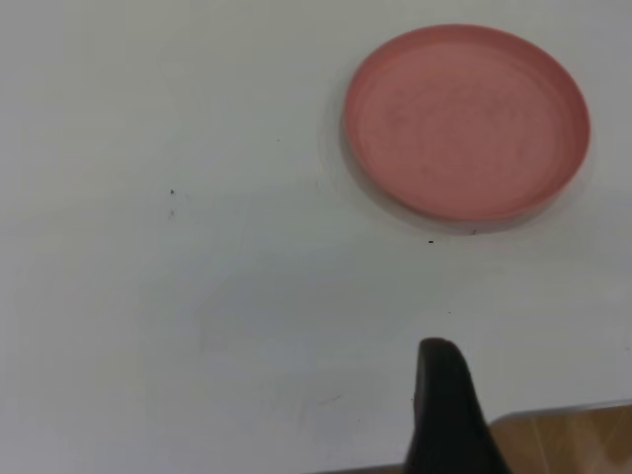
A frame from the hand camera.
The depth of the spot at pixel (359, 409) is 16.4 inches.
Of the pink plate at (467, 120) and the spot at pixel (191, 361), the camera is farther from the pink plate at (467, 120).
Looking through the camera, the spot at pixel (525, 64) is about 21.3 inches away.
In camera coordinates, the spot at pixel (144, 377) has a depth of 16.9 inches.
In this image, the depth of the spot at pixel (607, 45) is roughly 22.0 inches.
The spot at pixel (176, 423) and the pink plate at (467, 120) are 13.3 inches apart.
